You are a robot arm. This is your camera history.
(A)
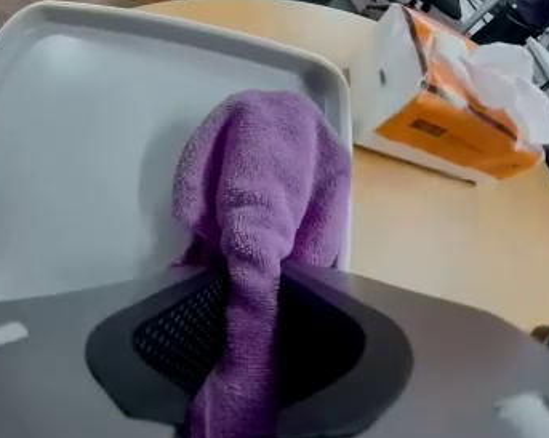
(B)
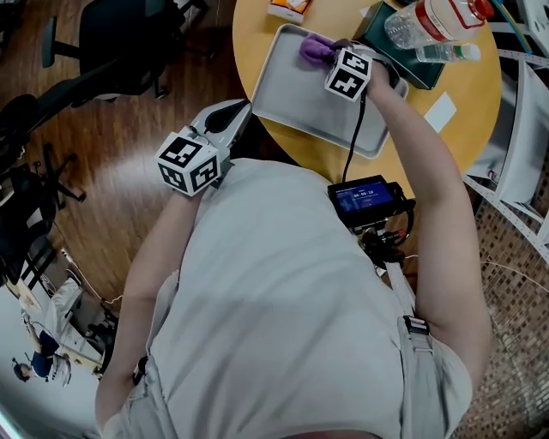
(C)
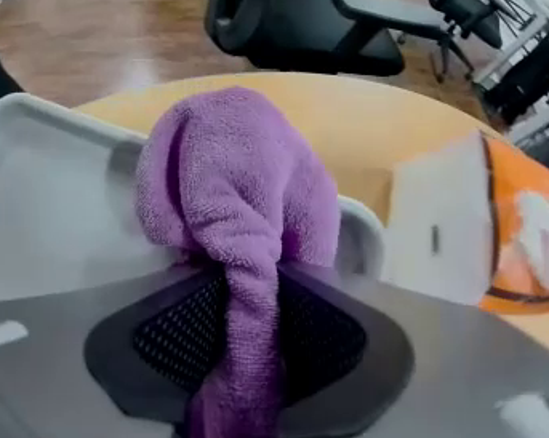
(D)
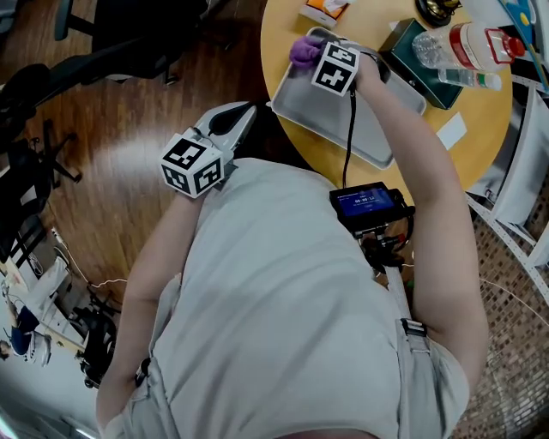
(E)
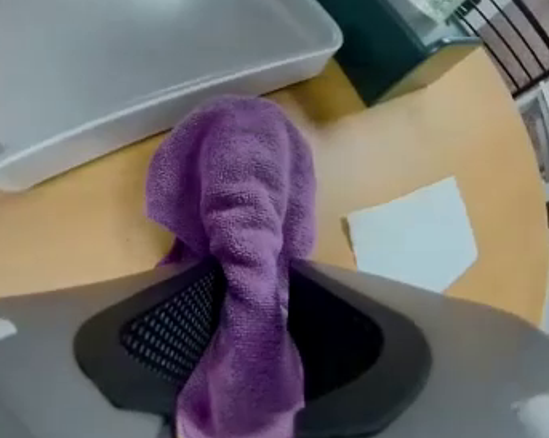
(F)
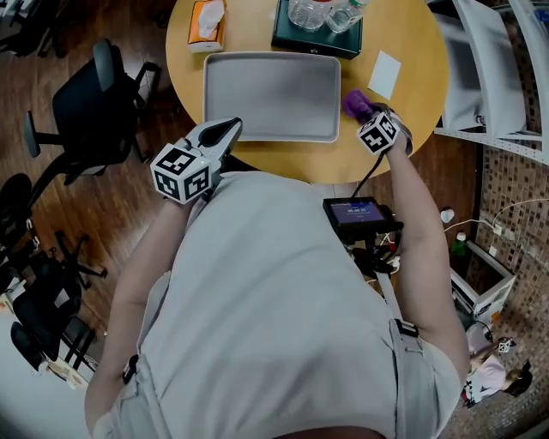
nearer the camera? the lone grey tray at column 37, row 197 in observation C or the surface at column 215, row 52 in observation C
Going with the lone grey tray at column 37, row 197 in observation C.

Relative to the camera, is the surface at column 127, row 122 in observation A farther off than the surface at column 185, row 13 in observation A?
Nope.

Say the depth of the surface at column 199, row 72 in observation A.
I'd say 13.5 centimeters.

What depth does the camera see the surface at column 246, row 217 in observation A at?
About 10.3 centimeters.

